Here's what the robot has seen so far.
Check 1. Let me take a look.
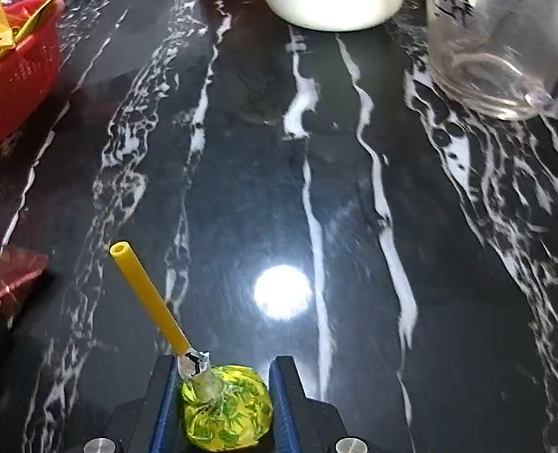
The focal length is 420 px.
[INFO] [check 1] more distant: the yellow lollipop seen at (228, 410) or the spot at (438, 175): the spot at (438, 175)
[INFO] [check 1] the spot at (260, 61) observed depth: 0.240m
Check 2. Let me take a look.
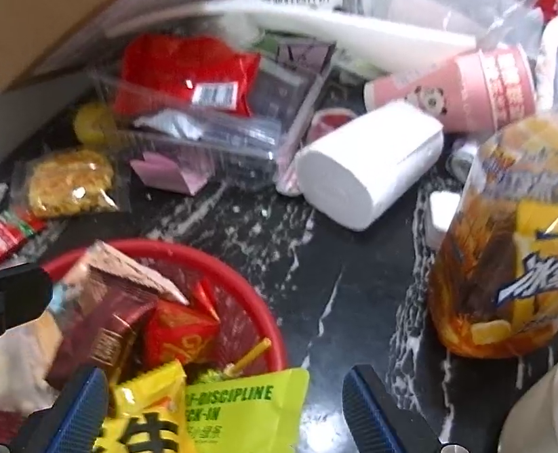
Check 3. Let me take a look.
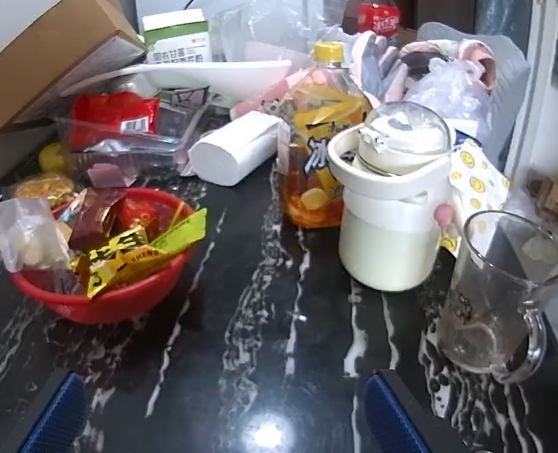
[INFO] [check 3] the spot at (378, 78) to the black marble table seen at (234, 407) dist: 0.593m
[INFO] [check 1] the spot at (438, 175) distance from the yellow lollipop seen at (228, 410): 0.128m
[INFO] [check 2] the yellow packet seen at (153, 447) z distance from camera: 0.144m
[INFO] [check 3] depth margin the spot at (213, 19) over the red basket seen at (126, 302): 0.422m
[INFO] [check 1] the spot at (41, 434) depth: 0.119m
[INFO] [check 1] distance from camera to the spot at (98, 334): 0.142m
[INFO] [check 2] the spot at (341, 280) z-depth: 0.306m
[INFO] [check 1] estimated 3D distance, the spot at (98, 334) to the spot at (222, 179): 0.085m
